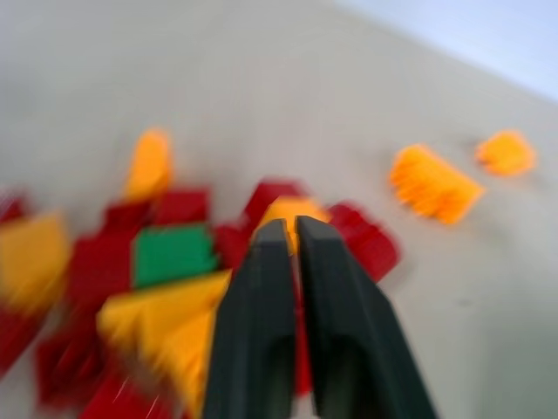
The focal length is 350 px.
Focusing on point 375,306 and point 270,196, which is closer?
point 375,306

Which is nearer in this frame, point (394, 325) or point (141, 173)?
point (394, 325)

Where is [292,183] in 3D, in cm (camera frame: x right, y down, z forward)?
(1.1, -1.6, 21.5)

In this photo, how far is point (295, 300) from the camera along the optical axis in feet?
0.21

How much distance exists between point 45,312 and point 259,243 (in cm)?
14.4

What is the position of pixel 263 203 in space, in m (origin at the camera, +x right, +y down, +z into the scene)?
(-0.006, -0.003, 0.196)

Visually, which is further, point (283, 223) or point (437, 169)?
point (437, 169)

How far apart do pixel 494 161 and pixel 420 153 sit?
0.10 m

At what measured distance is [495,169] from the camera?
306 millimetres

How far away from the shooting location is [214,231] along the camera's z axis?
188 mm

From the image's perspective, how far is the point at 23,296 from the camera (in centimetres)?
15.3

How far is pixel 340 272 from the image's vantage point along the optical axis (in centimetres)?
6.8

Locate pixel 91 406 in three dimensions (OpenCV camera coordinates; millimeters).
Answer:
(-68, 74, 127)

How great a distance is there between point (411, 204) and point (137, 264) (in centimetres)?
19.9

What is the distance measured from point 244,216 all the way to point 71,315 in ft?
0.33

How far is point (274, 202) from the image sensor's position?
18.9 cm

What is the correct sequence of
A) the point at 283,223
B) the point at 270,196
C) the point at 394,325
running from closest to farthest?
1. the point at 394,325
2. the point at 283,223
3. the point at 270,196

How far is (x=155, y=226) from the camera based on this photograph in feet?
0.61

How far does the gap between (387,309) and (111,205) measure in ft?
0.57

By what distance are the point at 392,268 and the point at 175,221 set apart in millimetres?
139

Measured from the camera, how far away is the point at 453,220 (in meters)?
0.25

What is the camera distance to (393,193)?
0.27 m

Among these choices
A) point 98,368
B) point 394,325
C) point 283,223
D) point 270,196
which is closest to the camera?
point 394,325
